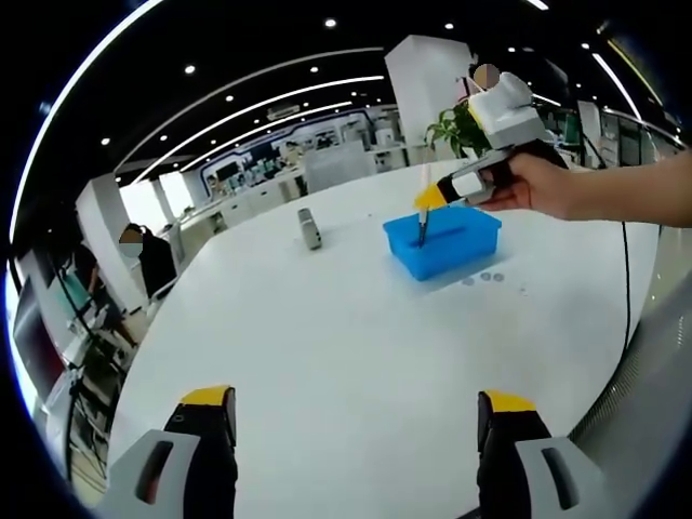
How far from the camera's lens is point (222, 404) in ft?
0.231

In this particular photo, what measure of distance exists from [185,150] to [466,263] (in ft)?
20.981

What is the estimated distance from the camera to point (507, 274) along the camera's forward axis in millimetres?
282

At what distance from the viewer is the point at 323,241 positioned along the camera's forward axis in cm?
51.5

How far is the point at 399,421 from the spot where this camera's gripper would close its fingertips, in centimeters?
9.2

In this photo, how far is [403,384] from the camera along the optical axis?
0.202 metres

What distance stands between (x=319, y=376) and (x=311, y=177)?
1613 mm

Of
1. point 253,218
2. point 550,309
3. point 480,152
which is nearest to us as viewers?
point 550,309

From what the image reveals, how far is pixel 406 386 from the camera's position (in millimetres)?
200

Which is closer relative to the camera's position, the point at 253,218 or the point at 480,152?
the point at 480,152

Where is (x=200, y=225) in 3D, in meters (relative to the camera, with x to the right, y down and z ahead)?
(-2.410, -0.850, 2.789)

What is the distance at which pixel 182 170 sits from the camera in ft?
12.827

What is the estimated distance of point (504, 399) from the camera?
0.259 feet

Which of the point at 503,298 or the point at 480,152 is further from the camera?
the point at 480,152

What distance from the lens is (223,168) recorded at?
13.420 ft

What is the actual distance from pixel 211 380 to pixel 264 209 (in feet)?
8.426

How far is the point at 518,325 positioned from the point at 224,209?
292.3 centimetres

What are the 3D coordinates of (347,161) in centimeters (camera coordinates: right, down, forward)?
(-9.1, -93.8, 161.5)

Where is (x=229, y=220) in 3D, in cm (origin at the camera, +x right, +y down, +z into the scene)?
(-157.1, -74.5, 238.5)

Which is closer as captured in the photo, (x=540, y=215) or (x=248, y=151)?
(x=540, y=215)

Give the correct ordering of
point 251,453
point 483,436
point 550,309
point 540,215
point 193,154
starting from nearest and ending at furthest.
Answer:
1. point 483,436
2. point 251,453
3. point 550,309
4. point 540,215
5. point 193,154

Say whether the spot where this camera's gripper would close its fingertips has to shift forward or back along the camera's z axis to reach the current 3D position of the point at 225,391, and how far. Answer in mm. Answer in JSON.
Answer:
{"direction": "back", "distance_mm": 35}

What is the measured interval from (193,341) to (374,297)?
1.121 feet

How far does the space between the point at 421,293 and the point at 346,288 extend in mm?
114

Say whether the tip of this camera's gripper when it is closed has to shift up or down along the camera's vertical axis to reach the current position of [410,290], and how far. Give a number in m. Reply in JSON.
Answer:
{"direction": "up", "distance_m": 0.046}

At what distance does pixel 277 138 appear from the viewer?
4.369 meters

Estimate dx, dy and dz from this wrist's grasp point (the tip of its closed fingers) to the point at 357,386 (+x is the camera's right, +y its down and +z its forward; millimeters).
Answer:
(-5, 47, 97)
